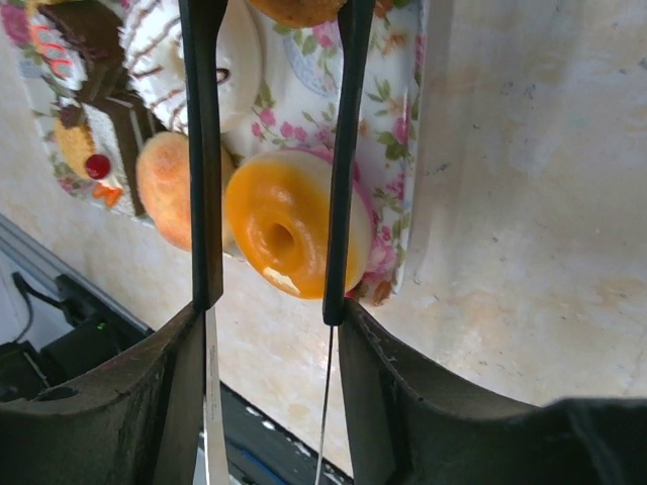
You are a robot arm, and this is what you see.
[request] If you extend the line from the brown oval pastry near <163, 161> through the orange donut near <276, 194> beyond the orange donut near <276, 194>, does it keep heading left or right horizontally?
[reply] Right
[request] In which direction, right or left, would the brown oval pastry near <163, 161> travel across the frame if it were brought toward the middle?
[reply] Right
